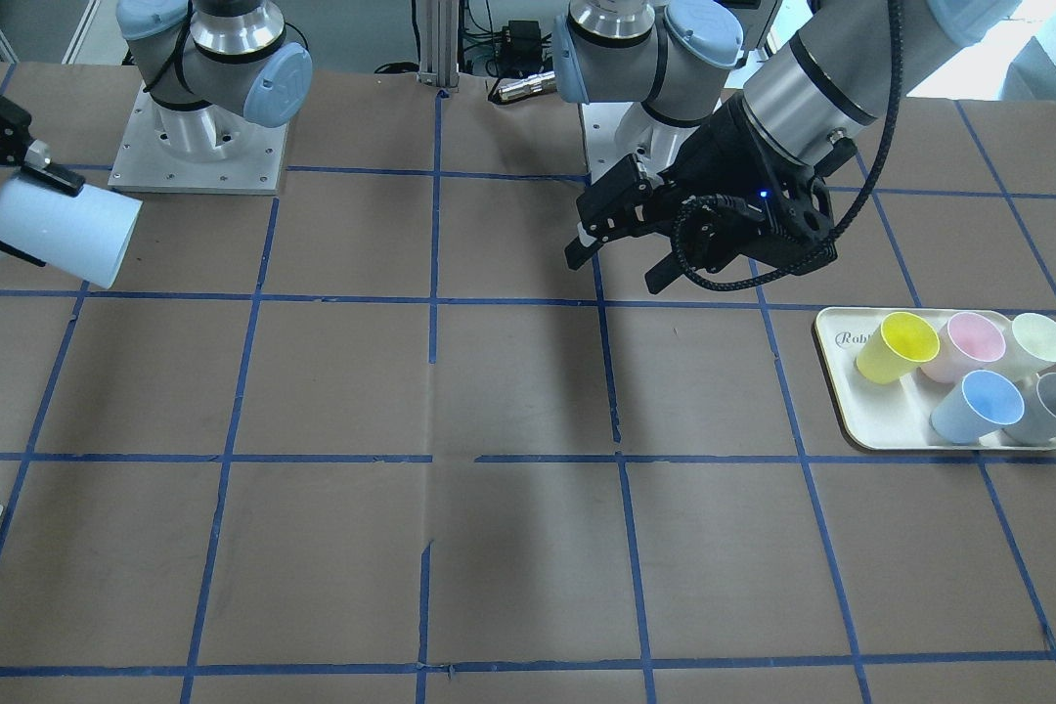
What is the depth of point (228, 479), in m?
0.827
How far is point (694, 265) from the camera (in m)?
0.567
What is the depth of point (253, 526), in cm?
80.0
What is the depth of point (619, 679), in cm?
73.7
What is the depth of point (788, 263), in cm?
41.9
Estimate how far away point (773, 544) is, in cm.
81.8
